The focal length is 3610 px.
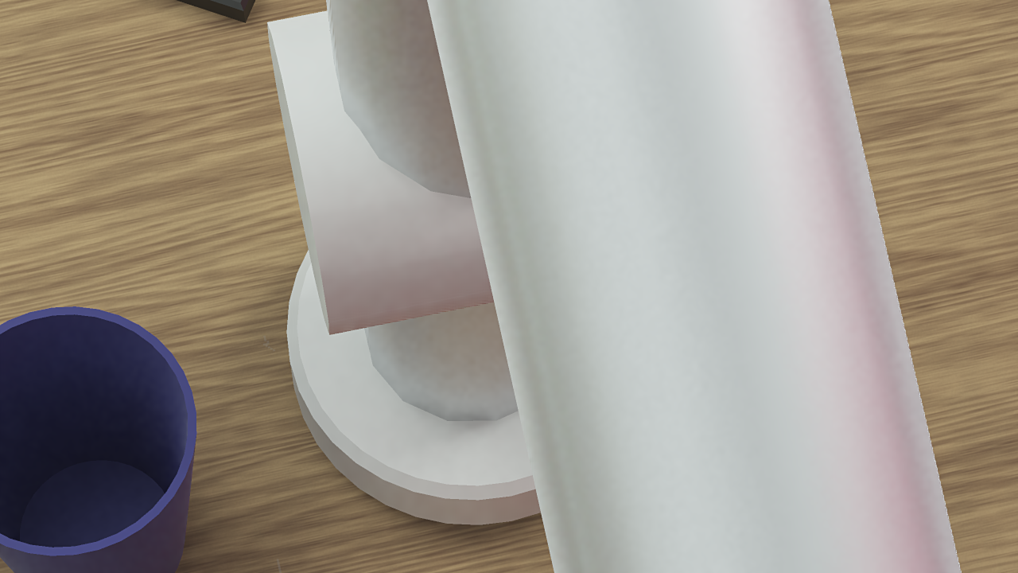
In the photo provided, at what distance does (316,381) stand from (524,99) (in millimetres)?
622

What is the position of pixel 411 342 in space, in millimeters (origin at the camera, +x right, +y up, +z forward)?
(-34, -19, 1251)

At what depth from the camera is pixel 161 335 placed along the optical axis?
135.7 centimetres

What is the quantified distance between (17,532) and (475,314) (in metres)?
0.214

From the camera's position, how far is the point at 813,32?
0.707 m

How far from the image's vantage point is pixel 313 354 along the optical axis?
1.316m

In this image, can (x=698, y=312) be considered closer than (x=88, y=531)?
Yes

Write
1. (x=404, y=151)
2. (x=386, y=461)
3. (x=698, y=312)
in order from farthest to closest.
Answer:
(x=386, y=461) → (x=404, y=151) → (x=698, y=312)

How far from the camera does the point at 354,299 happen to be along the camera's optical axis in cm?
115.2

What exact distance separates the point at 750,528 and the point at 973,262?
0.701 m

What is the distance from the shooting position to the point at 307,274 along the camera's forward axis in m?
1.329

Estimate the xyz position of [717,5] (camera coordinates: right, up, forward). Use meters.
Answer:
(0.040, 0.054, 0.692)

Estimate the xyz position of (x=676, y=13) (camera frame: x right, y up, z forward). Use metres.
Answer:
(0.032, 0.052, 0.690)

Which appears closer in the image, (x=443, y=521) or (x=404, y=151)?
(x=404, y=151)

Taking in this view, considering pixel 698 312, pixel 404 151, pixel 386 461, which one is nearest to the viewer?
pixel 698 312

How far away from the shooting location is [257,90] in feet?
4.585

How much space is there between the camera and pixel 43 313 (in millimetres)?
1241

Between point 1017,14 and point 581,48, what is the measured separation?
2.439 feet

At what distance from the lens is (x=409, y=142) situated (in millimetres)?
1112

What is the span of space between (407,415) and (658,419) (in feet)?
2.049

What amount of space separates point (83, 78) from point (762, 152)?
743mm

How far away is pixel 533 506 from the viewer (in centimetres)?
131.6
